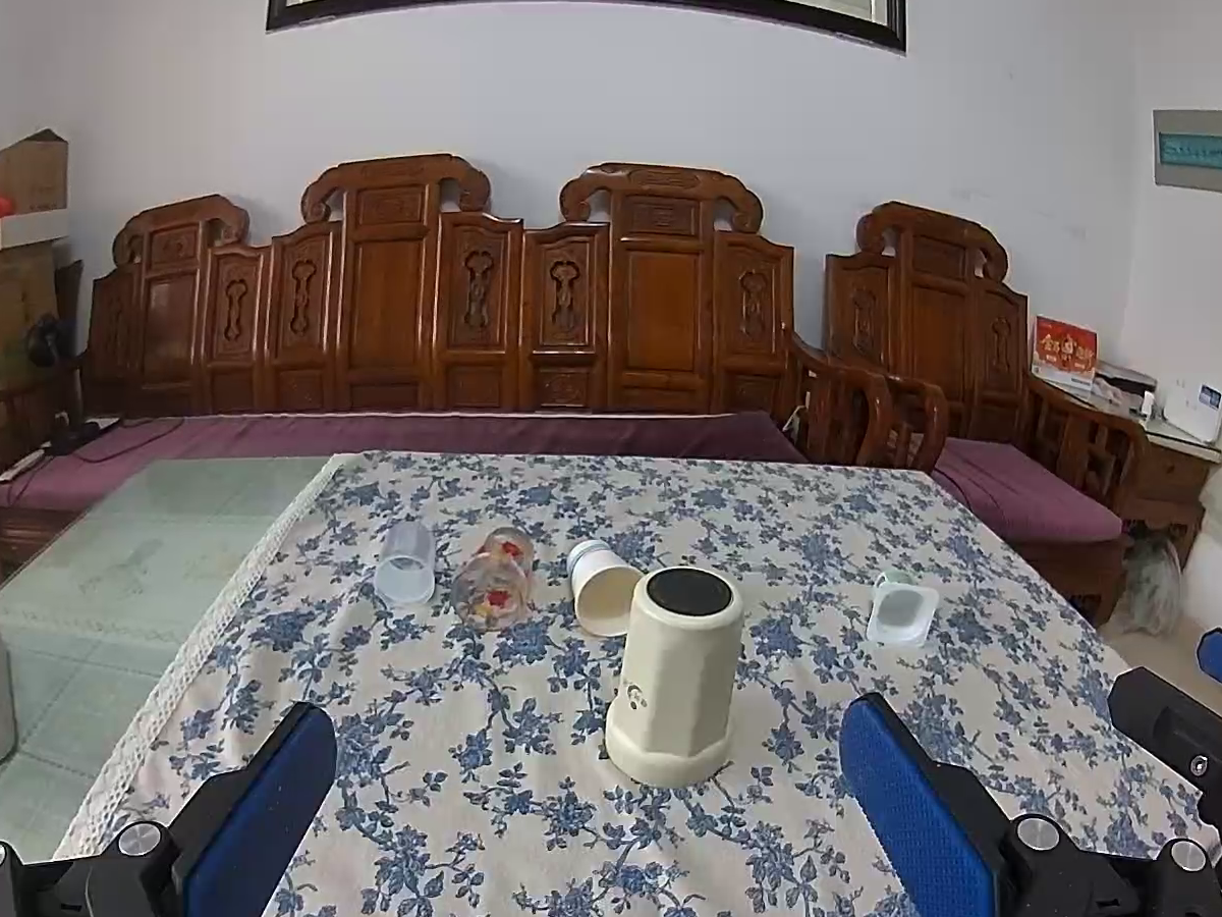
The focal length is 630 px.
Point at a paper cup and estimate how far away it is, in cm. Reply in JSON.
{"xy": [604, 587], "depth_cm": 55.1}
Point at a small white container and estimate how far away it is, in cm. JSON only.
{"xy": [902, 607], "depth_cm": 55.1}
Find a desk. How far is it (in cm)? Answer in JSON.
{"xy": [551, 916], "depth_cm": 31.4}
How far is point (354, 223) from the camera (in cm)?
144.9
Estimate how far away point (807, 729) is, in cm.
46.0
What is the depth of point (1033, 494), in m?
1.179
